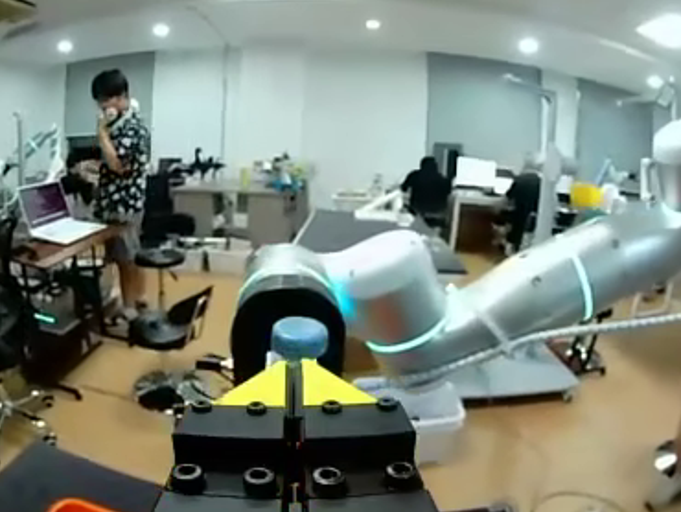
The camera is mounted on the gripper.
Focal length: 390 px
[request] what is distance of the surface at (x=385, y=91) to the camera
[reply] Around 15.2 feet
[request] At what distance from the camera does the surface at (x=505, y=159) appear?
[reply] Around 16.1 feet
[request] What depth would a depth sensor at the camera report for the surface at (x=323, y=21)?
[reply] Around 11.7 feet
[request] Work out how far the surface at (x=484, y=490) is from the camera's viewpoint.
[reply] Around 4.2 feet
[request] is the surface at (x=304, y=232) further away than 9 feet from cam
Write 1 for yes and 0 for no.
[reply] 0
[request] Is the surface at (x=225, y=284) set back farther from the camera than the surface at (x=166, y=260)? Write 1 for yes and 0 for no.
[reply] 1
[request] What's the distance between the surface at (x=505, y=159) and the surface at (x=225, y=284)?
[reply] Around 13.0 feet
